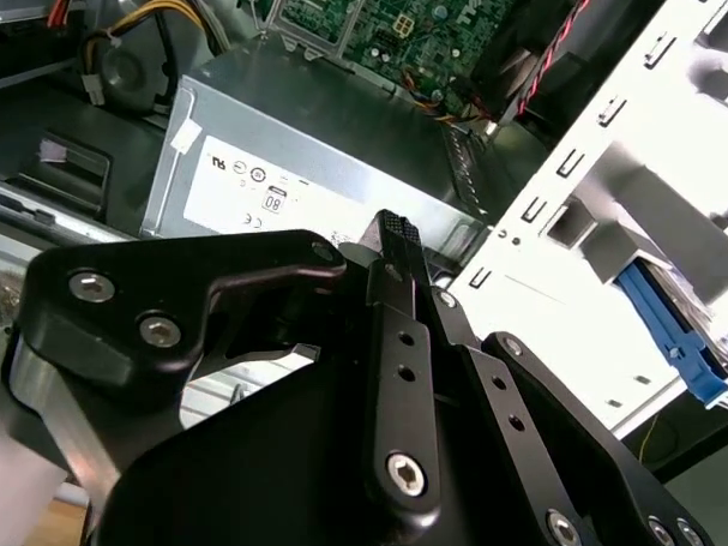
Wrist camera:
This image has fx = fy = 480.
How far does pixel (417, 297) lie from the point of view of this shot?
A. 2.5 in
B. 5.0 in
B
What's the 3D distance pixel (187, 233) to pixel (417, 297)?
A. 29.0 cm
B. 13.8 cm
B
